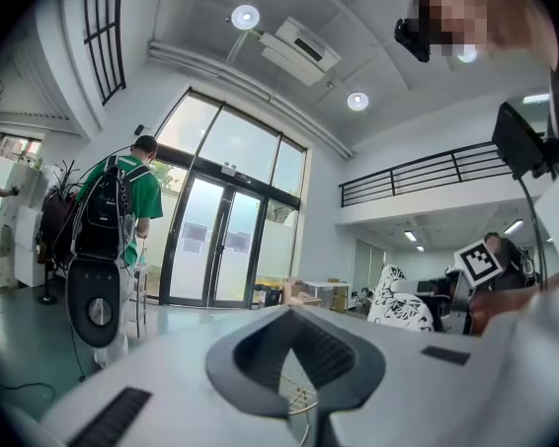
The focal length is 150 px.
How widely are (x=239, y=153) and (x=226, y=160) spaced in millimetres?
360

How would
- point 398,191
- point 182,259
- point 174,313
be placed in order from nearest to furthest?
1. point 174,313
2. point 182,259
3. point 398,191

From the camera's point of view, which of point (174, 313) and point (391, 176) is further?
point (391, 176)

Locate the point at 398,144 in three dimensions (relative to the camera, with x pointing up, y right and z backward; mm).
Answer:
(2194, 3140, -3055)

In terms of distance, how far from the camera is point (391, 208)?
2778mm

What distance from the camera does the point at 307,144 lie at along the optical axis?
4.017 meters

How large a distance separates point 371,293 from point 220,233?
217.83 inches

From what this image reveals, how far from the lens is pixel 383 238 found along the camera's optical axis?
5.540m

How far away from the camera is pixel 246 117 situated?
324.6 cm

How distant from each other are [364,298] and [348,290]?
5.032 feet

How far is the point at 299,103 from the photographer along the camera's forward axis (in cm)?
372.8

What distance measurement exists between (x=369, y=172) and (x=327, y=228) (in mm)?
2024

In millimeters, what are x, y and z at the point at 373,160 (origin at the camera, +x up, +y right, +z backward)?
(1850, 2651, -3617)

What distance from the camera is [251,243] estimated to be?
9.791 feet

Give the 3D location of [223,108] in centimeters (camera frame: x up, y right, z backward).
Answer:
(273.4, -134.8, -296.7)

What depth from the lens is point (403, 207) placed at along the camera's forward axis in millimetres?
2554

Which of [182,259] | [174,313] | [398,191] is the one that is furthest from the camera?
[398,191]

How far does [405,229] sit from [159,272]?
6.139 metres

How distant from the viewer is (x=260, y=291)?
9.089 feet

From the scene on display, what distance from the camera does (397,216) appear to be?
267.3 centimetres

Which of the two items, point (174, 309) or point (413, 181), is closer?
point (174, 309)

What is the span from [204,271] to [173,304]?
31.52 inches

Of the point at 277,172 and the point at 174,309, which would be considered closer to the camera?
the point at 174,309
